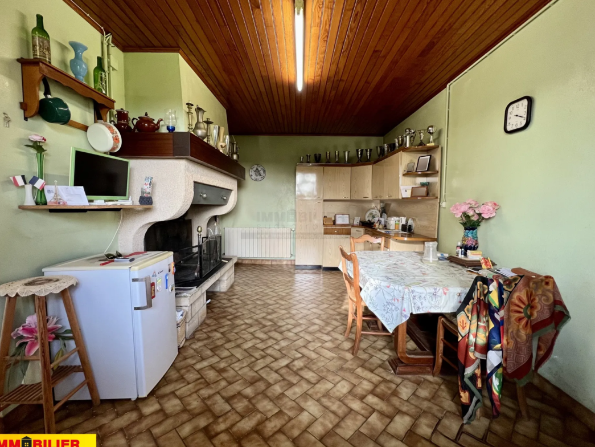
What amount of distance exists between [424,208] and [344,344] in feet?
7.51

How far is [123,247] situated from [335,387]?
2.17 meters

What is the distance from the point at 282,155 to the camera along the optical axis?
5.39 meters

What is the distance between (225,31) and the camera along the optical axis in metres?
2.08

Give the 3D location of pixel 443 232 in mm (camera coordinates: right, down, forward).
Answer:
(1857, 110, 3006)

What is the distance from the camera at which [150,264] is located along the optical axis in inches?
66.8

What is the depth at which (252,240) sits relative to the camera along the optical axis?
5295mm

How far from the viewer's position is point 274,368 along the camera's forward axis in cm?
195

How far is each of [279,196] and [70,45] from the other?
398 centimetres

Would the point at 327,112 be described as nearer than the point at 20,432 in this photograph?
No

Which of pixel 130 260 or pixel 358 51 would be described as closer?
pixel 130 260

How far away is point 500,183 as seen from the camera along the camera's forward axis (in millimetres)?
2131

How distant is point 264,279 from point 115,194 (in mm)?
2825

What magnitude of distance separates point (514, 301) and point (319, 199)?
387 cm

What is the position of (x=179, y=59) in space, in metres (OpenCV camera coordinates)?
(-1.15, -1.61, 2.37)

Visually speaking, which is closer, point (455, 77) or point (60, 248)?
point (60, 248)

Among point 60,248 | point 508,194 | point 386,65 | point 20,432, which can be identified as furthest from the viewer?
point 386,65

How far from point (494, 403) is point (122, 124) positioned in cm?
334

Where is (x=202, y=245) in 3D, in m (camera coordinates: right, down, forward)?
(-1.15, 0.27, 2.96)

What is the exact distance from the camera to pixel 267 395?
1667mm

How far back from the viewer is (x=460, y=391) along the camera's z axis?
1.44 metres

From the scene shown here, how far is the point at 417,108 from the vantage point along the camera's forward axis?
3.71m

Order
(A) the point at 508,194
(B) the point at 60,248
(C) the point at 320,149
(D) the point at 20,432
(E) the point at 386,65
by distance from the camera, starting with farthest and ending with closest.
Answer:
(C) the point at 320,149
(E) the point at 386,65
(A) the point at 508,194
(B) the point at 60,248
(D) the point at 20,432
